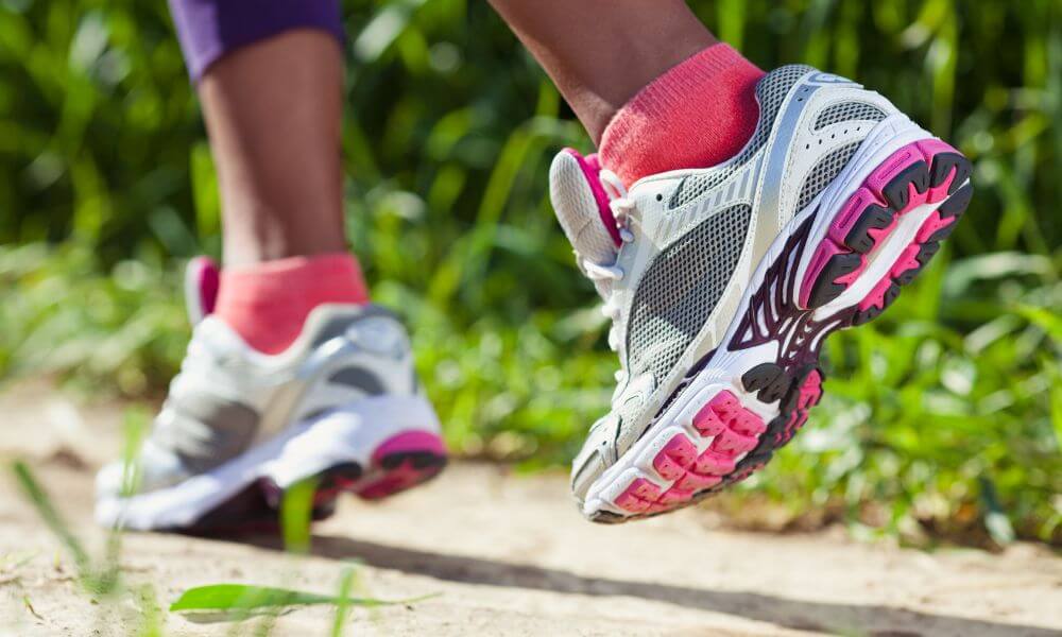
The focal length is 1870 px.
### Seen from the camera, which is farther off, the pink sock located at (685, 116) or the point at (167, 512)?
the point at (167, 512)

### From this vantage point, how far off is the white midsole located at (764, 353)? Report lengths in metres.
0.852 metres

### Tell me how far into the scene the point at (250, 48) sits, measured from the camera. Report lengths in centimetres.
105.5 centimetres

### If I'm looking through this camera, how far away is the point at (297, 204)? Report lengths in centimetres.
105.8 centimetres

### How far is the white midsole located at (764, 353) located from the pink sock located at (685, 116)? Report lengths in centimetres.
11.5 centimetres

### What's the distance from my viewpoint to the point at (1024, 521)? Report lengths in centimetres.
108.2 centimetres

